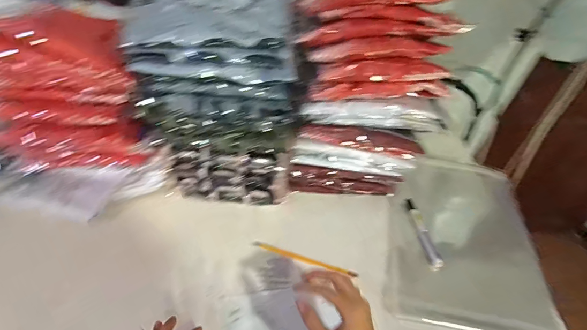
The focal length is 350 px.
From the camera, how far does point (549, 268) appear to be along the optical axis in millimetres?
1637

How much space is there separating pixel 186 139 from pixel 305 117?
0.668 ft

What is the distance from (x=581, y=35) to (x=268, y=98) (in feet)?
1.899

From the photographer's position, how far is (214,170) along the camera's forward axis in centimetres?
64.6

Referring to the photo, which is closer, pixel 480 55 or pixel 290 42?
pixel 290 42

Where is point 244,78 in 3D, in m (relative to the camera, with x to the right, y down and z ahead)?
(-0.073, -0.128, 0.516)

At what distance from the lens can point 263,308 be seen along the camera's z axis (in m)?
0.544

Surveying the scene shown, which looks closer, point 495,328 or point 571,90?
point 495,328

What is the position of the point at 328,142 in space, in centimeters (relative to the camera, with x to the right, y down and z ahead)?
(6.3, -4.0, 63.1)

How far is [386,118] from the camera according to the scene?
589 millimetres

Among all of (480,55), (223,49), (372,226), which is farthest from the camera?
(480,55)

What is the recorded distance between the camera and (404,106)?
571 millimetres

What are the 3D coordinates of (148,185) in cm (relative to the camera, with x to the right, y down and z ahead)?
(-26.9, 3.8, 64.6)

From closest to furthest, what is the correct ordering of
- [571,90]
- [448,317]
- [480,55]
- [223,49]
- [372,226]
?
[223,49] < [448,317] < [372,226] < [571,90] < [480,55]

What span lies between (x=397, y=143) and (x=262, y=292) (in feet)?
1.134

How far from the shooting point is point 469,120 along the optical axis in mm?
828

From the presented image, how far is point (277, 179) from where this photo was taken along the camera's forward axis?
0.638m

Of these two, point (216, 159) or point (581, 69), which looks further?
point (581, 69)

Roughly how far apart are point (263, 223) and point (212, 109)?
0.227 m

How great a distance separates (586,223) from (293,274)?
5.709ft

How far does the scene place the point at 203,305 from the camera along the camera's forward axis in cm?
54.0

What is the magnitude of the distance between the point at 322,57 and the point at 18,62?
0.424 metres

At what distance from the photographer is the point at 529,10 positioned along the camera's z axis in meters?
0.703
